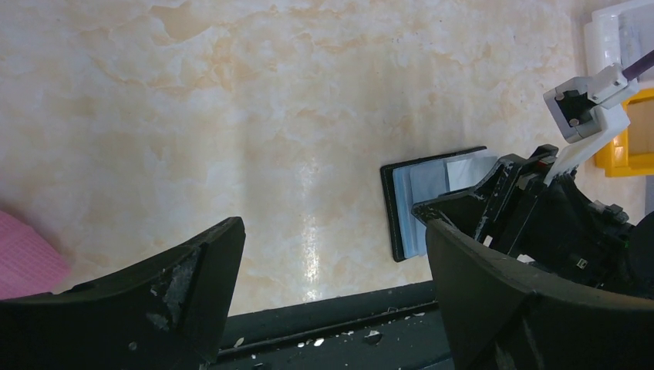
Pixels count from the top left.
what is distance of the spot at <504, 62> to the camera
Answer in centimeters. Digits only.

42.6

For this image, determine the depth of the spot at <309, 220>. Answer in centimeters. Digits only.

31.4

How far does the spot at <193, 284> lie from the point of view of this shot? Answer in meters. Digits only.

0.098

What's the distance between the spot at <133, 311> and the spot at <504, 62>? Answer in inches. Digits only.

18.9

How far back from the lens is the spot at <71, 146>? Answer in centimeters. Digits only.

23.1

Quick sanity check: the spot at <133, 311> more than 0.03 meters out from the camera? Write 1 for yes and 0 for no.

1

